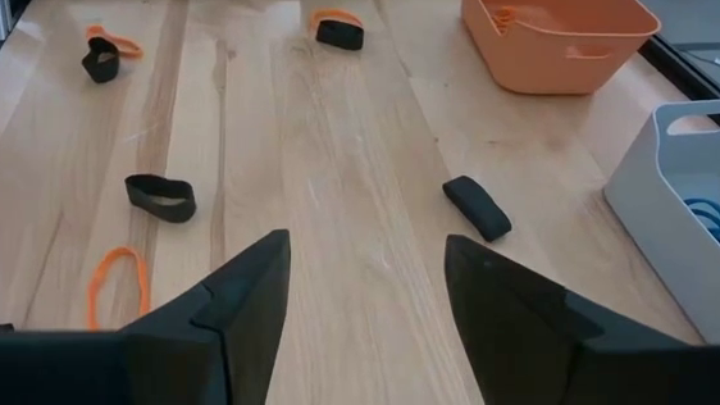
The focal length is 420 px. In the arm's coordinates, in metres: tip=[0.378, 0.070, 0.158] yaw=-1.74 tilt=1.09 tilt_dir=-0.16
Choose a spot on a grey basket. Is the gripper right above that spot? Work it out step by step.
Grey basket: pixel (677, 167)
Where the gripper would land: below the image
Error right in the image ≈ 0.285 m
Error up in the image ≈ 0.186 m
Image right, in the arm's axes = (cos(yaw), sin(yaw)) = (cos(-1.74), sin(-1.74)) = (-0.168, -0.986)
Image up, in the arm's axes = (-sin(yaw), cos(yaw)) = (0.986, -0.168)
Move = error right · image right + error up · image up = 0.285 · (-0.168, -0.986) + 0.186 · (0.986, -0.168) = (0.136, -0.312) m
Target = tip + move = (0.378, 0.070) + (0.136, -0.312) = (0.514, -0.242) m
Length of the move = √(0.136² + (-0.312)²) = 0.340 m
Lined up (within 0.02 m)? 0.340 ≥ 0.02, so no
